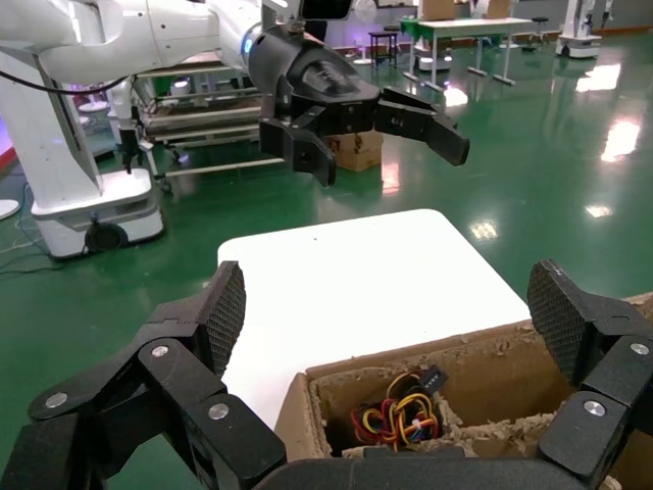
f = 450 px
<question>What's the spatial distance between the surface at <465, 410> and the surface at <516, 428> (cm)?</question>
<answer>9.8 cm</answer>
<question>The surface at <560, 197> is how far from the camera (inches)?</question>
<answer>107.4 in</answer>
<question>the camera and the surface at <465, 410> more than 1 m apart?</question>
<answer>no</answer>
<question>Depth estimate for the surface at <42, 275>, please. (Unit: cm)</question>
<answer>238.6 cm</answer>
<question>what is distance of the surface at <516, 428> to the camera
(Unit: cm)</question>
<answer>35.7 cm</answer>
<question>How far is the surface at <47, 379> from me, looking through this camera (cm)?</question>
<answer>178.1 cm</answer>
